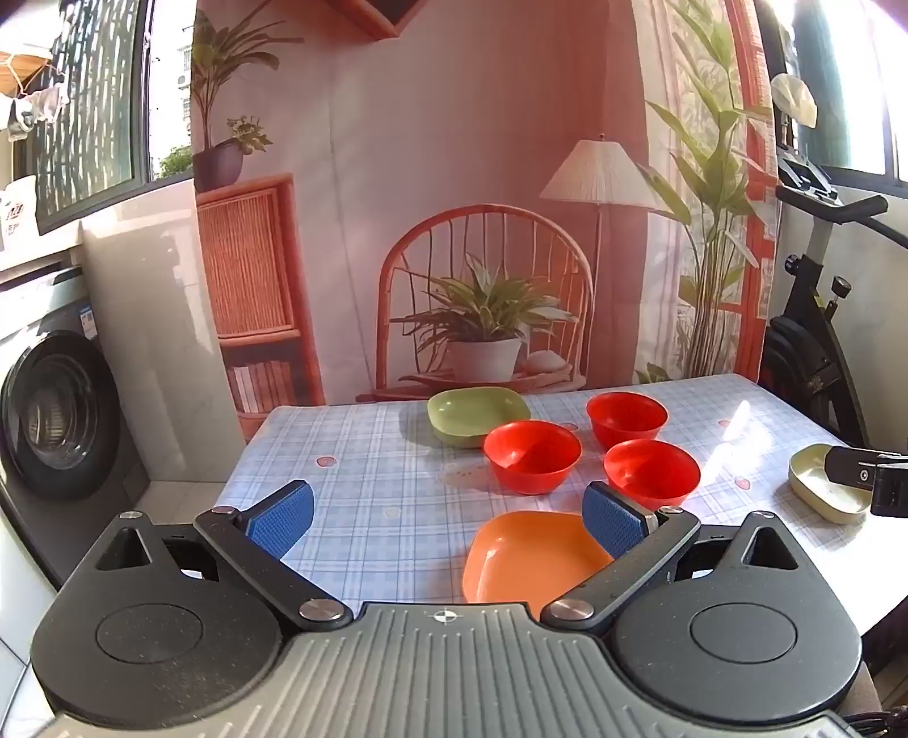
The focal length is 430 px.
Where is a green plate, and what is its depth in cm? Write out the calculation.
Position in the image: (465, 416)
Edges: (430, 422), (530, 410)
Span in pixels = √((530 - 430)² + (422 - 410)²) = 101 px
Actual span ≈ 14.7 cm
Distance = focal length × actual span / span in pixels = 430 × 14.7 / 101 = 62.6 cm
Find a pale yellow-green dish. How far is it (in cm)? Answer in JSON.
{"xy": [802, 465], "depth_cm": 41.6}
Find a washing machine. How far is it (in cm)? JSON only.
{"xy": [83, 441], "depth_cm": 93.4}
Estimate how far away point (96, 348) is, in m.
0.972
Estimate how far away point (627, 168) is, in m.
0.659
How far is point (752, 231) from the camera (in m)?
0.717
